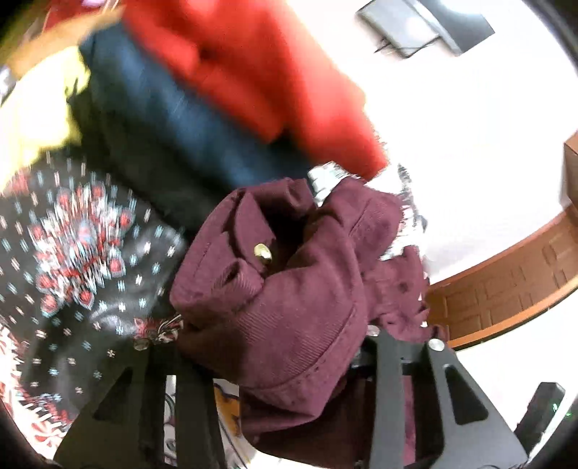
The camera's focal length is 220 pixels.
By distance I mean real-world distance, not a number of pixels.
- So how far is the spot at (157,308) from the spot at (143,292)? Answer in a sentence.
- The distance separating the spot at (157,308) and the spot at (143,292) is roughly 0.6 inches.
- Is the spot at (143,292) in excess of 12 inches from the lens? Answer yes or no.
- no
- Say the depth of the spot at (466,224). Answer in a sentence.
- The camera is separated from the spot at (466,224) by 56.5 inches.
- In terms of distance from the camera, does the spot at (157,308) exceed the spot at (387,86)? Answer yes or no.
- no
- depth of the spot at (157,278)
Answer in a sentence.
- The spot at (157,278) lies at roughly 5.7 inches from the camera.
